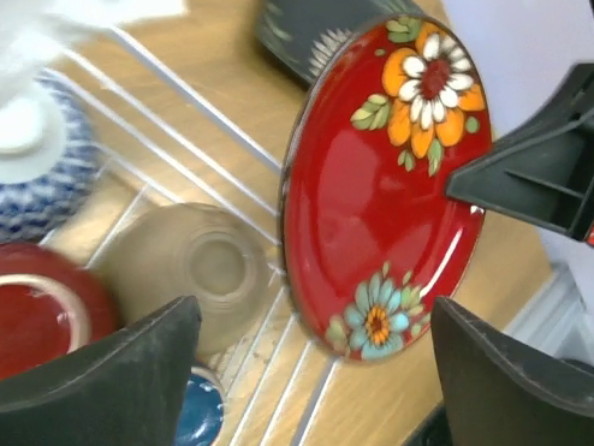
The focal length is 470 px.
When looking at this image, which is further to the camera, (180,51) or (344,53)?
(180,51)

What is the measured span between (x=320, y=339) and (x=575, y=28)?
0.578 meters

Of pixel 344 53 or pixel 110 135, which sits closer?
pixel 344 53

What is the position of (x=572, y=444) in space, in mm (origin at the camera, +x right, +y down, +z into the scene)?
(36, 29, 57)

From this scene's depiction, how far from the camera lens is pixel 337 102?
0.602 feet

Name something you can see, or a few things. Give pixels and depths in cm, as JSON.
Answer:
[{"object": "black square plate", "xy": [313, 10], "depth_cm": 48.5}]

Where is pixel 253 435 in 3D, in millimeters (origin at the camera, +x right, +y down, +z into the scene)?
(-36, 173, 376)

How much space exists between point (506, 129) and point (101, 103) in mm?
547

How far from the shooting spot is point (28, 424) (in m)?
0.069

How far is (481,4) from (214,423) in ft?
2.084

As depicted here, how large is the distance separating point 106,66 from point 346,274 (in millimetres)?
273

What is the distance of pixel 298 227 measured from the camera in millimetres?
177

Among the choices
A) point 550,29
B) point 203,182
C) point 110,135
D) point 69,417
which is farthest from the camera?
point 550,29

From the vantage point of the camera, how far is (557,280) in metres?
0.659

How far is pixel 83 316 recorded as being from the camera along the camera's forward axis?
0.252 metres

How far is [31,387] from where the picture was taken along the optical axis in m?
0.082

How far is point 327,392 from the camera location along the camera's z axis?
42.1 centimetres

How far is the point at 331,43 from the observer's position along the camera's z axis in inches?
19.50
